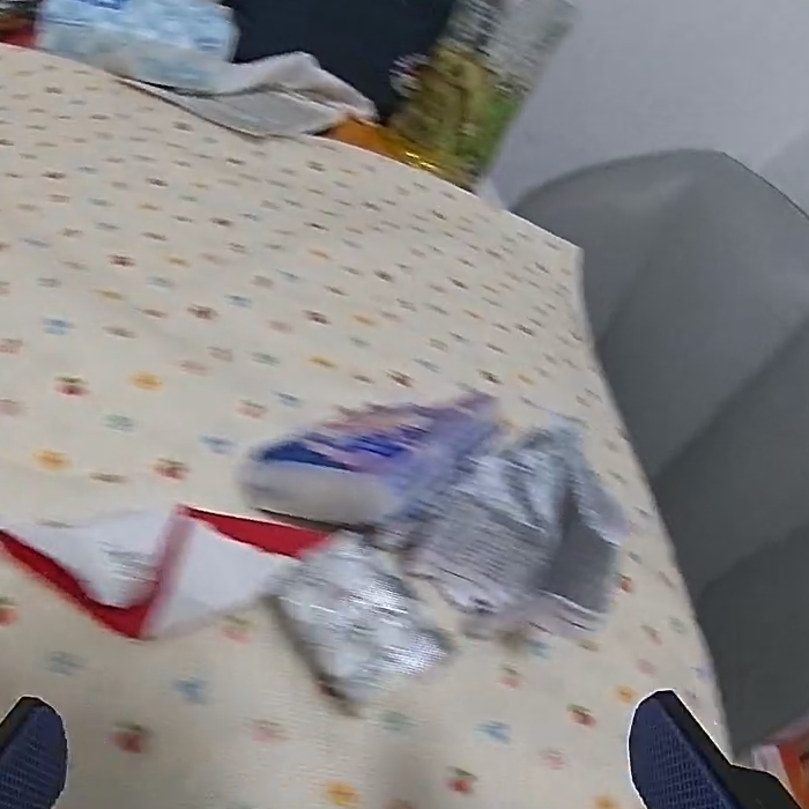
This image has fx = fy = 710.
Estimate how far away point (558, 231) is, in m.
0.546
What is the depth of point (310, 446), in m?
0.203
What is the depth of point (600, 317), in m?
0.570
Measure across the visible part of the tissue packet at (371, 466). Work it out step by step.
True size: about 7.6 cm
Edges: (260, 506), (498, 421)
Size in pixels = sqrt((498 - 260)^2 + (506 - 421)^2) = 253 px
